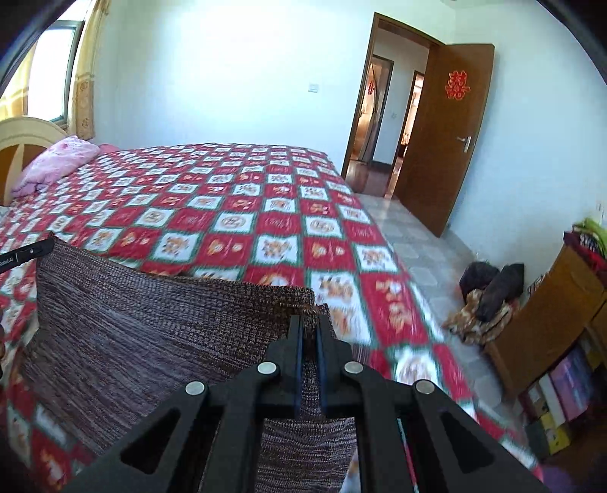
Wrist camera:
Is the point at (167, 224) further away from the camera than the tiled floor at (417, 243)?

no

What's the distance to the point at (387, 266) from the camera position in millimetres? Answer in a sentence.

The camera's distance to the point at (387, 266) comes out to 419 mm.

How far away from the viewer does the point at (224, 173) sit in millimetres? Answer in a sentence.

Along the camera's viewing axis, the point at (224, 173) is 714 mm out.

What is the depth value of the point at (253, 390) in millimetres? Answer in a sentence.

From the viewpoint of this photo, the point at (253, 390) is 64 mm away.

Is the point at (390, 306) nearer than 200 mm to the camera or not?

no

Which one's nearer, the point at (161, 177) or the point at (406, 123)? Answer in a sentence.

Of the point at (161, 177) and the point at (406, 123), the one in front from the camera's view is the point at (161, 177).

